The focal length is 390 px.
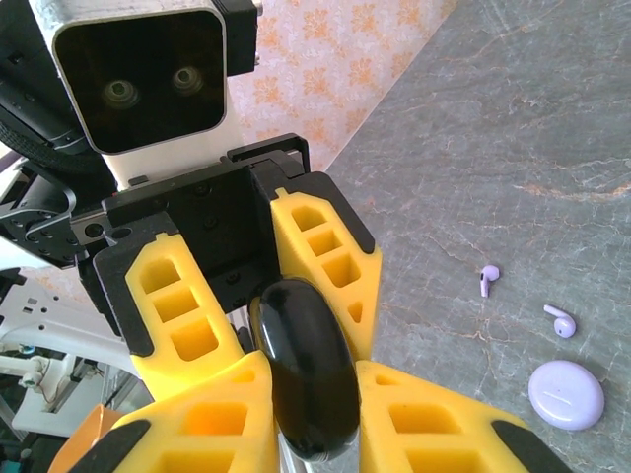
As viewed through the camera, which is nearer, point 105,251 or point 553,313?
point 105,251

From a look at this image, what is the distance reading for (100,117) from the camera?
0.341ft

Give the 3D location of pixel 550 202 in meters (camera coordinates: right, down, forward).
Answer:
(0.231, -0.031, 0.382)

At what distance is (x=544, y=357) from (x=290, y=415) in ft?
1.037

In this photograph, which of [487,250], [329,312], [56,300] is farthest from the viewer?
[56,300]

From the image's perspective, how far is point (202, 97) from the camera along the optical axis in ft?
0.383

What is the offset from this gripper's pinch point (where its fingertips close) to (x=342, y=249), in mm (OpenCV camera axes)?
(7, -30, 32)

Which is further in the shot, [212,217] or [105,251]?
[212,217]

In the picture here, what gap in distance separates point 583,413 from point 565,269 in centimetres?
12.4

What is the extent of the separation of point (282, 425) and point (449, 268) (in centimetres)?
38.1

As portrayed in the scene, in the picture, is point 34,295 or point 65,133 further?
point 34,295

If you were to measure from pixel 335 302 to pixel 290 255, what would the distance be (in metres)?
0.027

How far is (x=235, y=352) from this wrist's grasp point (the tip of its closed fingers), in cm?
2.4

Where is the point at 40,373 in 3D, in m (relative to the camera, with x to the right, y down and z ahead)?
(-0.907, 0.459, 1.243)

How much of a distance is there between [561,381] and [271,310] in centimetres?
29.2

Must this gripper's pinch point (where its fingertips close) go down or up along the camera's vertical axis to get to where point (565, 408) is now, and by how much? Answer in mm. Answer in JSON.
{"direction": "down", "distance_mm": 93}

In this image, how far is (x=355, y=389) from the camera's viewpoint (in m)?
0.084

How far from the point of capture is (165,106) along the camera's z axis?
0.112 m

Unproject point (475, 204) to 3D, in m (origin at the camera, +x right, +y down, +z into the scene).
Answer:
(0.182, -0.034, 0.447)

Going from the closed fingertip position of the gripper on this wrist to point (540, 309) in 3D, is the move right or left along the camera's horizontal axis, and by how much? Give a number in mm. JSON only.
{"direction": "right", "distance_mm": 198}

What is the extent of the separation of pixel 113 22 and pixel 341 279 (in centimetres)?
9.3

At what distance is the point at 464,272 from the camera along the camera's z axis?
0.416 metres

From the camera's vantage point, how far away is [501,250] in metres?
0.397

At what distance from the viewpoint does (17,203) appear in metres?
0.227

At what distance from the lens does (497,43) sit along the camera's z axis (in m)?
0.550

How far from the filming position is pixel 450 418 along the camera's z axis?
67 mm

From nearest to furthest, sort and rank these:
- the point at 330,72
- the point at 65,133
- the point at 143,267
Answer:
the point at 143,267 → the point at 65,133 → the point at 330,72
